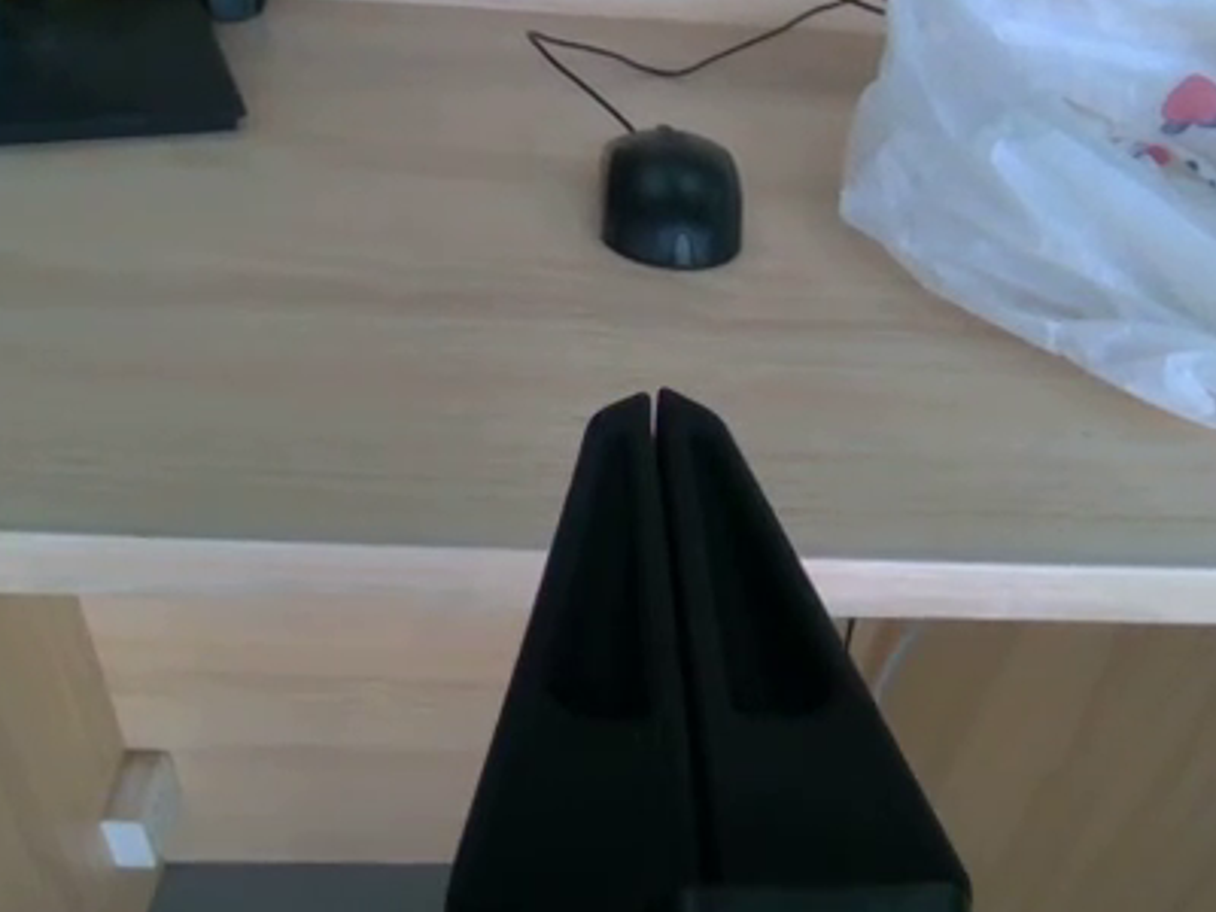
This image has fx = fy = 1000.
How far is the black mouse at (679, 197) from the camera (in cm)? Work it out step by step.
Real size ≈ 4.9 cm
Edge pixels: (603, 197), (740, 197)
Size in the image = 740 − 603 = 137 px
Depth = focal length × real size / size in the image = 1000 × 4.9 / 137 = 35.8 cm
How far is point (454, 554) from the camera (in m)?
0.223
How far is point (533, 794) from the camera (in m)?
0.069
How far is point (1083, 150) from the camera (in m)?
0.287
